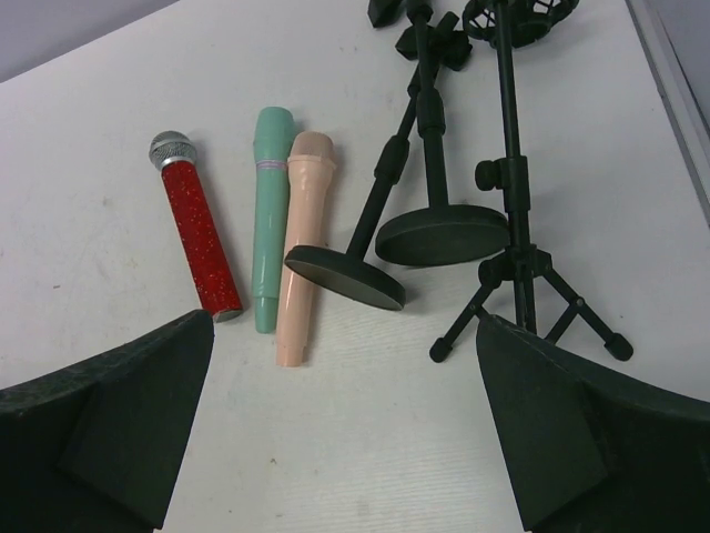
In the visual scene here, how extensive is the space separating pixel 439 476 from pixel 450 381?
0.08 metres

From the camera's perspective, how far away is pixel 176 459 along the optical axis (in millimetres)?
119

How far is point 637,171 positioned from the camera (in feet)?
1.22

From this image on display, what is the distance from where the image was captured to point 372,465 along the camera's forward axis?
1.308ft

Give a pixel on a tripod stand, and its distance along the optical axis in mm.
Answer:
(516, 279), 314 mm

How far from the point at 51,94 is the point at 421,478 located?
2.333 ft

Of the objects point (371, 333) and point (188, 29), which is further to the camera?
point (188, 29)

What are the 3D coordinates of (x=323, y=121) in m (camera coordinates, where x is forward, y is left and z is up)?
(0.480, 0.032, 0.157)

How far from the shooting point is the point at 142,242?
531mm

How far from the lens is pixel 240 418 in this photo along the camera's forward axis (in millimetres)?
449

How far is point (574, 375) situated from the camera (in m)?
0.09

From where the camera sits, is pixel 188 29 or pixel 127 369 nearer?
pixel 127 369

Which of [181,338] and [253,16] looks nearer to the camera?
[181,338]

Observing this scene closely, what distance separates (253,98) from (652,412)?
20.80 inches

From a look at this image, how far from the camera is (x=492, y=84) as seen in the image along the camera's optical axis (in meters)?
0.43

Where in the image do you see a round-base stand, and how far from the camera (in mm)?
[346,279], 338 mm

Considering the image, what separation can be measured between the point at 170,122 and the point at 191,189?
0.434ft

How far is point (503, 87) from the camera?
31.3 centimetres

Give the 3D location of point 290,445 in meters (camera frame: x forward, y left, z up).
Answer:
(0.427, 0.061, -0.177)
